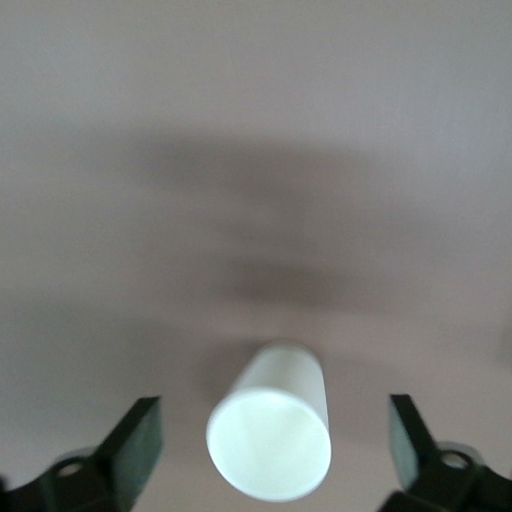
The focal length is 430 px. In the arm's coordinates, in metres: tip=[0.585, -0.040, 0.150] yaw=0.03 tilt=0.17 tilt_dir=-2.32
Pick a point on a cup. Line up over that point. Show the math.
Cup: pixel (292, 465)
Spot straight below the gripper: (310, 287)
Gap right in the picture ≈ -0.006 m
Gap up in the picture ≈ -0.099 m
Picture right, in the arm's axes = (cos(yaw), sin(yaw)) = (cos(0.03), sin(0.03)) = (1.000, 0.030)
Picture up, in the arm's axes = (-sin(yaw), cos(yaw)) = (-0.030, 1.000)
Move = gap right * picture right + gap up * picture up = -0.006 * (1.000, 0.030) + (-0.099) * (-0.030, 1.000) = (-0.003, -0.099) m
Goal = tip + move = (0.585, -0.040) + (-0.003, -0.099) = (0.582, -0.139) m
Distance to move = sqrt((-0.003)^2 + (-0.099)^2) = 0.099 m
Already lined up (within 0.02 m)? 0.099 >= 0.02, so no
